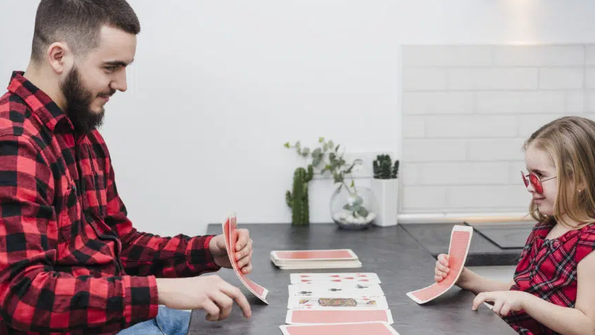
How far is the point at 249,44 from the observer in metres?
2.86

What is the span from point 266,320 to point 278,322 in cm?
3

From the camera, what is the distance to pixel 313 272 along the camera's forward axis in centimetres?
205

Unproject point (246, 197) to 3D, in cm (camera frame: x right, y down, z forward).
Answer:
(-21, 12, 293)

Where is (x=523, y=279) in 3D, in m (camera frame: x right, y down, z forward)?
(0.61, 0.30, 1.95)

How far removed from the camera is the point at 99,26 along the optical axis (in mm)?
1638

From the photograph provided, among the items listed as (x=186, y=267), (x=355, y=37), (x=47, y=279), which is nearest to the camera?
(x=47, y=279)

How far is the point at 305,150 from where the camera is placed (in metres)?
2.91

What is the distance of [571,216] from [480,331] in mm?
566

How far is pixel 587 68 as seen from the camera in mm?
2940

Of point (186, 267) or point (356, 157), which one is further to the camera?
point (356, 157)

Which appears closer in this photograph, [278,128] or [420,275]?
[420,275]

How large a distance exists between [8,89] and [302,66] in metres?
1.45

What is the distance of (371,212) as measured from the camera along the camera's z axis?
2825 mm

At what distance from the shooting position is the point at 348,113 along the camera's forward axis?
9.60 feet

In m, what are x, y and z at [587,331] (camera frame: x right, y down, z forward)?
(0.69, 0.39, 1.71)

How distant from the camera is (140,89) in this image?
283cm

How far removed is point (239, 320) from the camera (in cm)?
155

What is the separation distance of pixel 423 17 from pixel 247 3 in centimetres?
70

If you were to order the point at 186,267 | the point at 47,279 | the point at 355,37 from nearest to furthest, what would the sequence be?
the point at 47,279
the point at 186,267
the point at 355,37

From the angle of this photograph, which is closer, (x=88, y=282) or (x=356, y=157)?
(x=88, y=282)

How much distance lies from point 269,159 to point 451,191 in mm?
759

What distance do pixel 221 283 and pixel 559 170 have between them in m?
0.96
